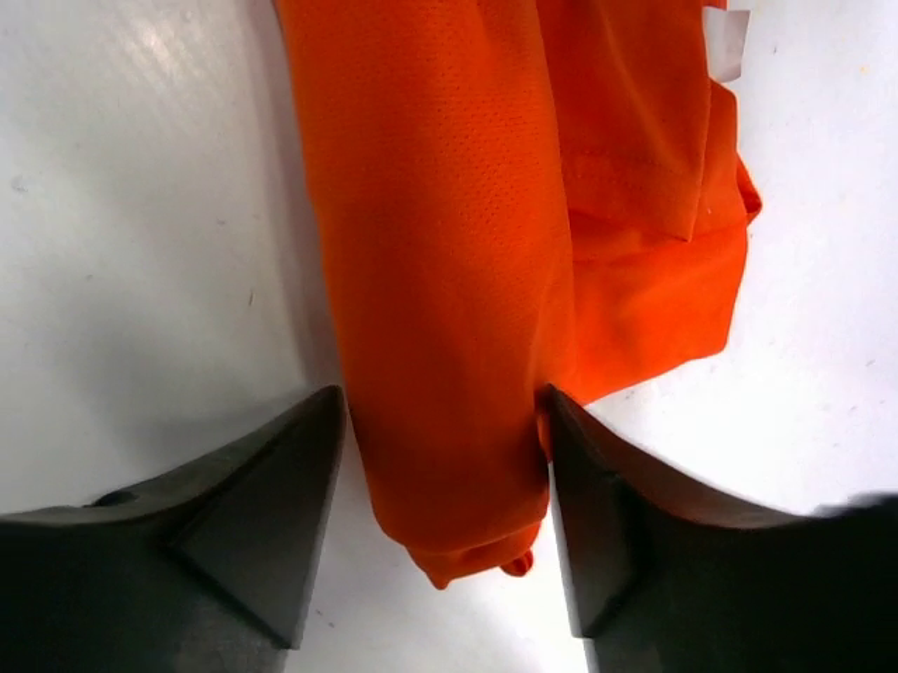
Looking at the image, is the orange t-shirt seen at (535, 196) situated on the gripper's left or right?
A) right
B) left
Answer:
A
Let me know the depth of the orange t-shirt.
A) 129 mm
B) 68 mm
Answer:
A
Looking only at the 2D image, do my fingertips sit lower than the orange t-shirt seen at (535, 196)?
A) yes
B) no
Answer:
A
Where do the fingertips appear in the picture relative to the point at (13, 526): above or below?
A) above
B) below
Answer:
A
